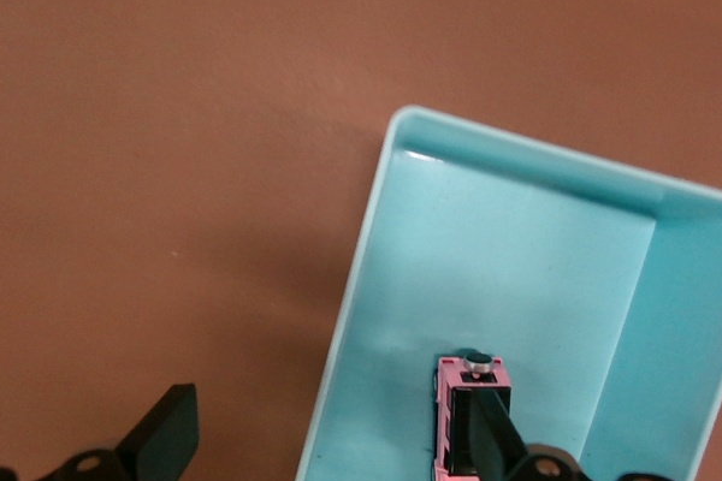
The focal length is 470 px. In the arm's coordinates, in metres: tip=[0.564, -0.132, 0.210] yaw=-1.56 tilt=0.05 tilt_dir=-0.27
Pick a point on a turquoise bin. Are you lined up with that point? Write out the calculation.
Turquoise bin: at (586, 269)
Going straight down, the gripper lands at: (346, 318)
Error right in the picture ≈ 0.192 m
Error up in the picture ≈ 0.010 m
Picture right, in the arm's axes = (cos(yaw), sin(yaw)) = (cos(-1.56), sin(-1.56)) = (0.011, -1.000)
Picture up, in the arm's axes = (-sin(yaw), cos(yaw)) = (1.000, 0.011)
Move = error right * picture right + error up * picture up = 0.192 * (0.011, -1.000) + 0.010 * (1.000, 0.011) = (0.012, -0.192) m
Target = tip + move = (0.564, -0.132) + (0.012, -0.192) = (0.576, -0.324) m
Distance to move = sqrt(0.012^2 + (-0.192)^2) = 0.192 m
Lined up (within 0.02 m)? 0.192 >= 0.02, so no
